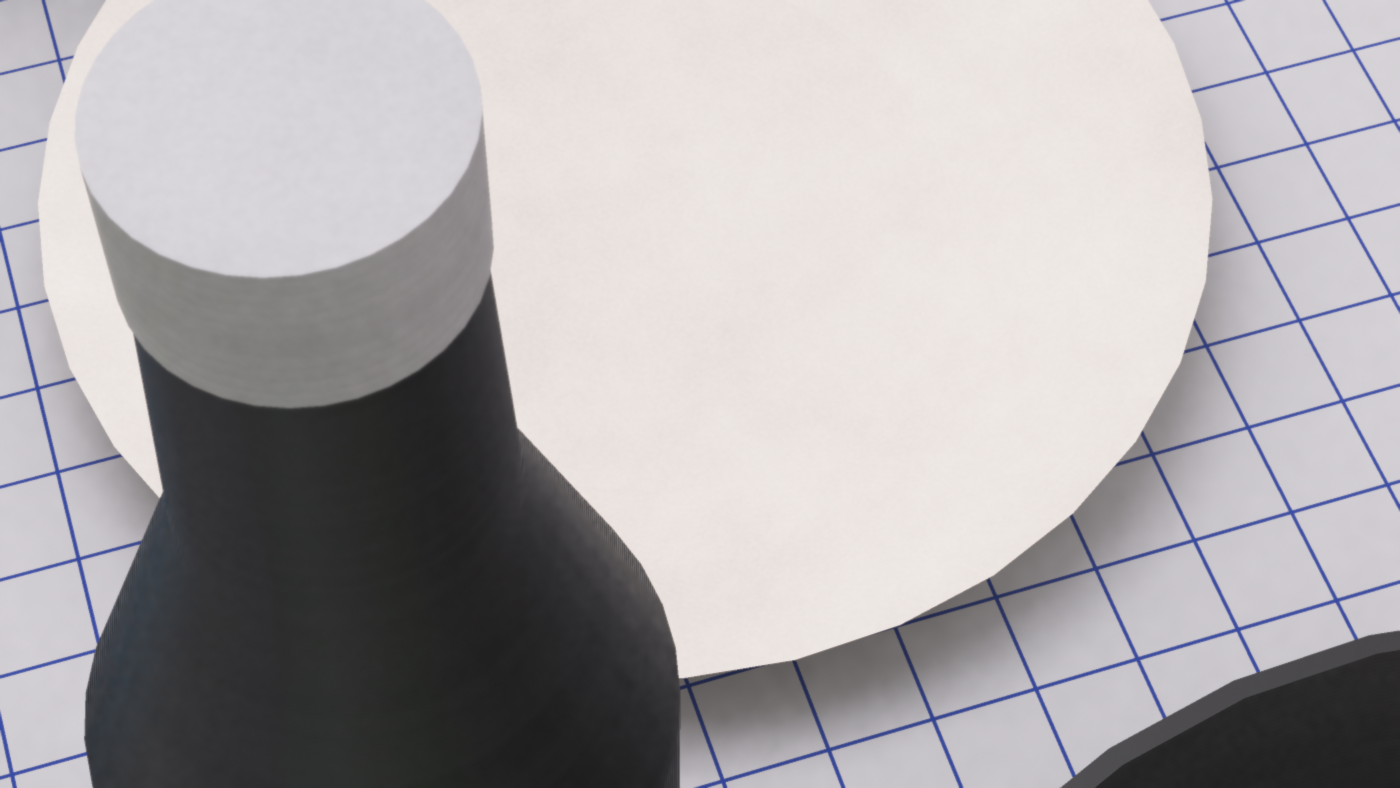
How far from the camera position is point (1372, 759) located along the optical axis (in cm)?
40.6

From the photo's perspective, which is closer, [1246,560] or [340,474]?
[340,474]

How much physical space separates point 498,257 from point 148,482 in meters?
0.08

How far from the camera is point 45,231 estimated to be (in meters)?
0.47

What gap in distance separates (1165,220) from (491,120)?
11.8cm

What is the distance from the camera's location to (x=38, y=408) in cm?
47.2

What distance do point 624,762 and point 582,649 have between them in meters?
0.02

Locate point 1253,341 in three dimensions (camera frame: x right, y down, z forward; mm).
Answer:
(93, -9, 482)

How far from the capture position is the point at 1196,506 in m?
0.46

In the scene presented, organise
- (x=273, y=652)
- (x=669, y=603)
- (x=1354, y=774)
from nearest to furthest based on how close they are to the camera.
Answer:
(x=273, y=652) < (x=1354, y=774) < (x=669, y=603)

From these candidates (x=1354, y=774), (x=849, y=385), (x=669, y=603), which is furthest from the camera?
(x=849, y=385)

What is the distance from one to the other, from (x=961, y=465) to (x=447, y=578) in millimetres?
217

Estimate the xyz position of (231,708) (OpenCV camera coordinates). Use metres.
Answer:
(-0.042, 0.028, 0.256)

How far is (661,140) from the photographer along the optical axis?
1.637 ft

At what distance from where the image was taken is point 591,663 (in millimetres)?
269

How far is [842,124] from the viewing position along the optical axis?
0.50 m

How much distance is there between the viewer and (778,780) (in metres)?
0.44

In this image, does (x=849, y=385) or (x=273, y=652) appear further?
(x=849, y=385)

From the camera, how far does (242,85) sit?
21.3cm

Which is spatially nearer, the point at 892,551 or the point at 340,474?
the point at 340,474

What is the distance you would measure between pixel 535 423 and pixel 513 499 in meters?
0.22

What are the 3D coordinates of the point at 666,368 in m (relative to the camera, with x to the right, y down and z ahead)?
(-0.006, -0.004, 0.473)

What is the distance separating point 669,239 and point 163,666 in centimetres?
23.6
